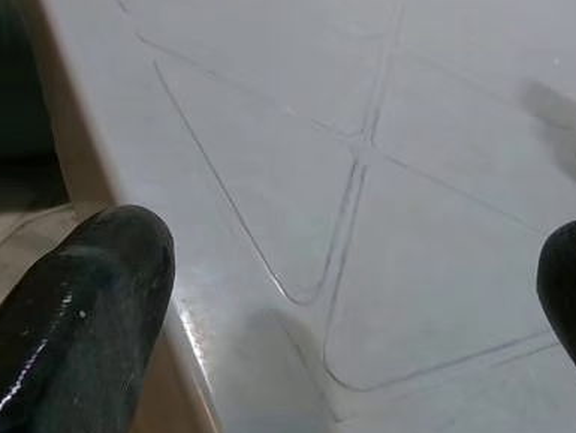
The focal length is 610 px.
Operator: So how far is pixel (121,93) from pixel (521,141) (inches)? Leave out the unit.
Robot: 7.5
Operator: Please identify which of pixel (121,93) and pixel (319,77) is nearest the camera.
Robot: pixel (121,93)
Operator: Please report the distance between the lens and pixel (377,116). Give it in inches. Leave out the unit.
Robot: 10.7
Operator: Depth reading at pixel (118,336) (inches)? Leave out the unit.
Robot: 3.1
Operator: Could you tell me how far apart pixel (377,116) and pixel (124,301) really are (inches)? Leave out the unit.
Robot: 8.2
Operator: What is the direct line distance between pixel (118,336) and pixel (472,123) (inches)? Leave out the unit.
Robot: 9.8
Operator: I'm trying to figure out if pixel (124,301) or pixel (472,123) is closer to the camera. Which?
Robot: pixel (124,301)
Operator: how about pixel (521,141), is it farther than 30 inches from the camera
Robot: no
